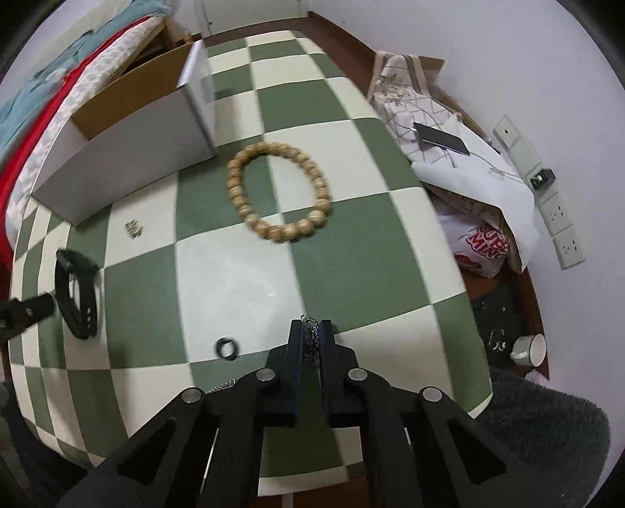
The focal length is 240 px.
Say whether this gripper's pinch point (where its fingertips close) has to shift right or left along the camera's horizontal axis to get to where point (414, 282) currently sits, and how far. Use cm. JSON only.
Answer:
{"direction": "right", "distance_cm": 6.1}

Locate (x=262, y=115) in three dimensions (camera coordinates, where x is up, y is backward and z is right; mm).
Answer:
(132, -179, -43)

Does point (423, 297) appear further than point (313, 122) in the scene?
No

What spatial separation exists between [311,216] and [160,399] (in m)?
0.152

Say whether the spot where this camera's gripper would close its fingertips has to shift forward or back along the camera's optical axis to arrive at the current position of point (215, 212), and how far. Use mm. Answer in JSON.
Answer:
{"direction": "forward", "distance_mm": 21}

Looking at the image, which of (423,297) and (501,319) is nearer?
(423,297)

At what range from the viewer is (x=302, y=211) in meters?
0.149

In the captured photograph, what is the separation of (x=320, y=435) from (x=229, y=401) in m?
0.081

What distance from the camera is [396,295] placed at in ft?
0.435

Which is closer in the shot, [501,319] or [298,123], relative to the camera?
[298,123]

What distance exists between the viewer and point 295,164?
16.1 cm

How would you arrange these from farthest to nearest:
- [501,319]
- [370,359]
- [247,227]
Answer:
[501,319] → [247,227] → [370,359]

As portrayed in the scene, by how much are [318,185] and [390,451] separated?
144mm

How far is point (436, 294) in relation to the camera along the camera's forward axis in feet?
0.434

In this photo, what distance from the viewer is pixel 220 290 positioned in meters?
0.135

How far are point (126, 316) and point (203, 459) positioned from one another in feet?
0.426

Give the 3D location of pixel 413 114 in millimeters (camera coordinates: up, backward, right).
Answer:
(400, -504, 271)

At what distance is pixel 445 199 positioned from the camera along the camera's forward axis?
19.55 inches

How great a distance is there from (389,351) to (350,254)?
0.060 meters

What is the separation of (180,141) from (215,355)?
0.146 meters

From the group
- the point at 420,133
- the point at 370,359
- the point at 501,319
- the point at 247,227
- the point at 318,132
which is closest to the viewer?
the point at 370,359

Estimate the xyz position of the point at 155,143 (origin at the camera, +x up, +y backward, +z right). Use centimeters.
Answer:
(8.6, -12.8, -11.0)

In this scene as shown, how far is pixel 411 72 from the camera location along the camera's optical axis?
0.484m

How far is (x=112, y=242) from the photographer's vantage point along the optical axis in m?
0.146

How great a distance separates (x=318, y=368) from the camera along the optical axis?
122 millimetres

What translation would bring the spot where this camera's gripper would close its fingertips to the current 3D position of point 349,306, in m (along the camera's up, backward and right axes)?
(0.013, -0.002, 0.020)

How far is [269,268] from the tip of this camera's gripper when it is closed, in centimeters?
4.4
